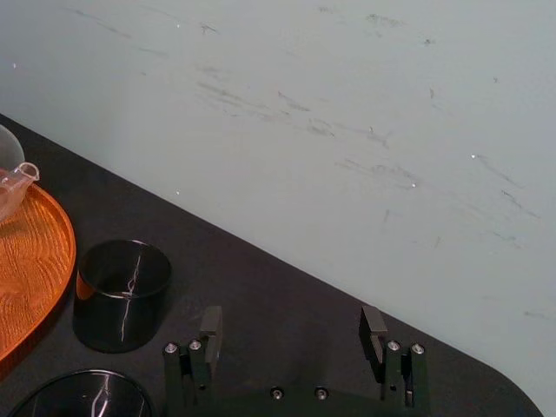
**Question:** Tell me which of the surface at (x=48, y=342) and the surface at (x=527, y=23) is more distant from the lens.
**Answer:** The surface at (x=527, y=23)

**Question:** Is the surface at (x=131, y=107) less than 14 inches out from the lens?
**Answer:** No

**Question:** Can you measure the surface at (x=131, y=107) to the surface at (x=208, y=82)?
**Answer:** ~4.7 inches

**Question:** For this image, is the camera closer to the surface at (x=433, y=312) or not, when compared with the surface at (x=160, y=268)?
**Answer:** No

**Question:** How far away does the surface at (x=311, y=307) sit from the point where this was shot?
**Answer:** ~15.3 inches

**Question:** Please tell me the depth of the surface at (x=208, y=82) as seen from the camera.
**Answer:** ~16.0 inches

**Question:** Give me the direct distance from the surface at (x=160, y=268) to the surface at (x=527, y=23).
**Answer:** ~15.2 inches

